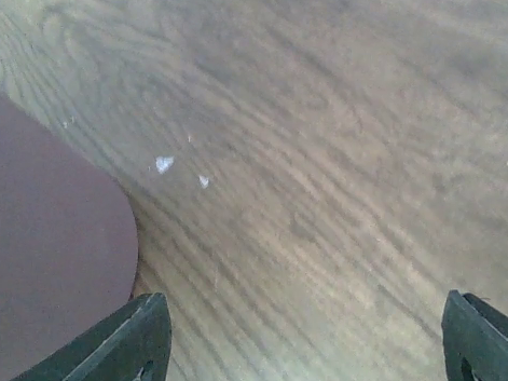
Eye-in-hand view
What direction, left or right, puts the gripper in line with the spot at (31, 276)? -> left
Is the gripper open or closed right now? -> It's open.
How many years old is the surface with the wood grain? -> Can't tell from a photo.
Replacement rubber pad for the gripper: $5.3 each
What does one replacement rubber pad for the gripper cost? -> One replacement rubber pad costs $5.3.
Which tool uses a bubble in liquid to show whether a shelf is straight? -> A spirit level.
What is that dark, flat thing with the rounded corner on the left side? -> It's a dark, purplish-brown object with a smooth surface and a rounded corner, but I can't tell exactly what it is.
